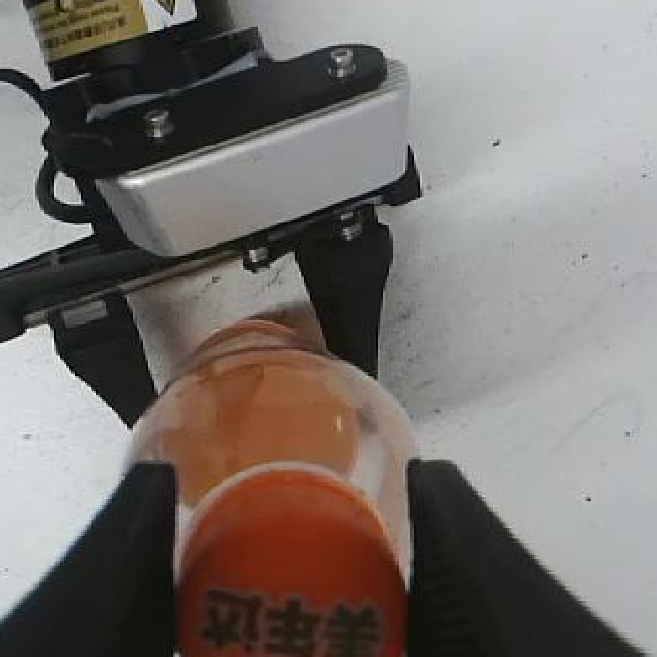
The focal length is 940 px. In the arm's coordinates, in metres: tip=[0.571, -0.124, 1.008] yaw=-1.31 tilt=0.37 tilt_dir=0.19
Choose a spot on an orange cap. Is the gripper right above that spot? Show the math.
Orange cap: at (291, 623)
Spot straight below the gripper: (296, 543)
Gap right in the picture ≈ -0.001 m
Gap up in the picture ≈ -0.005 m
Picture right, in the arm's axes = (cos(yaw), sin(yaw)) = (cos(-1.31), sin(-1.31)) = (0.258, -0.966)
Picture up, in the arm's axes = (-sin(yaw), cos(yaw)) = (0.966, 0.258)
Move = gap right · picture right + gap up · picture up = -0.001 · (0.258, -0.966) + (-0.005) · (0.966, 0.258) = (-0.005, 0.000) m
Target = tip + move = (0.571, -0.124) + (-0.005, 0.000) = (0.566, -0.124) m
Length of the move = √((-0.005)² + 0.000²) = 0.005 m
Lined up (within 0.02 m)? 0.005 < 0.02, so yes
